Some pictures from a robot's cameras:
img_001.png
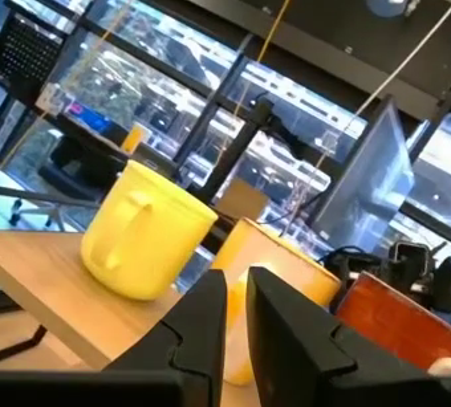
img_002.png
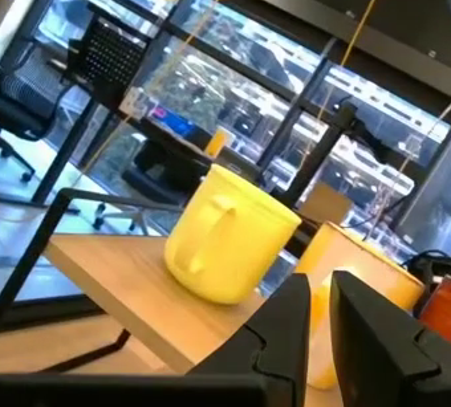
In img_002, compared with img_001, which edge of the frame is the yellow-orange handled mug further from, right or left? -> left
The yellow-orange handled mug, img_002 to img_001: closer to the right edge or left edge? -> left edge
